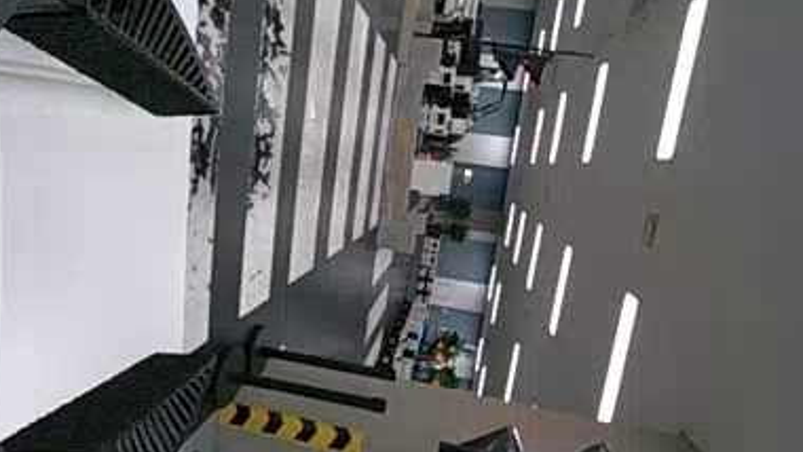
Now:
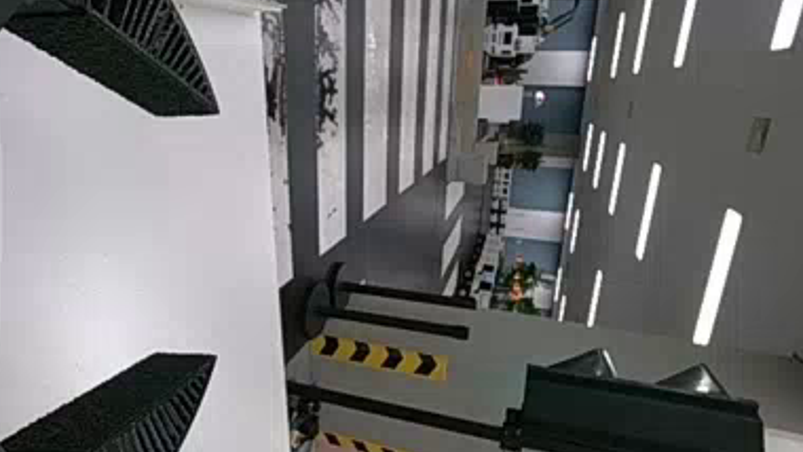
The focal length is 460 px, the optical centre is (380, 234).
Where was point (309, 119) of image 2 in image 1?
[241, 180]
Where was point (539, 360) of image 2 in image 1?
[452, 437]
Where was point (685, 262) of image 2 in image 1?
[592, 341]
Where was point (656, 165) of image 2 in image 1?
[568, 248]
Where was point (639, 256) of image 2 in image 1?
[552, 332]
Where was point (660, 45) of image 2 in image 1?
[572, 141]
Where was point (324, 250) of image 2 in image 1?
[244, 312]
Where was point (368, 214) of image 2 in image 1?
[294, 277]
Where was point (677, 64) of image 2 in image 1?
[585, 160]
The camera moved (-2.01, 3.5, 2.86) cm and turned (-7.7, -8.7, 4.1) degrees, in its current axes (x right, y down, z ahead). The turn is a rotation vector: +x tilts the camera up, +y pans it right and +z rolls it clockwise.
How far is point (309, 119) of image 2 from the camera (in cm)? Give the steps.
Match in image 1: (241, 180)
Lens distortion: small
Corrected for the turn = (241, 180) rotated by (7.7, 8.7, -4.1) degrees = (307, 126)
Shift in y = 126 - 119 = 7 px, too small to triangulate
Depth ≈ 234.2 cm
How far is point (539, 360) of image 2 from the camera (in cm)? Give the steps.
Match in image 1: (452, 437)
Lens distortion: small
Corrected for the turn = (452, 437) rotated by (7.7, 8.7, -4.1) degrees = (533, 365)
Shift in x = 533 - 539 = -6 px, too small to triangulate
Depth ≈ 255.0 cm
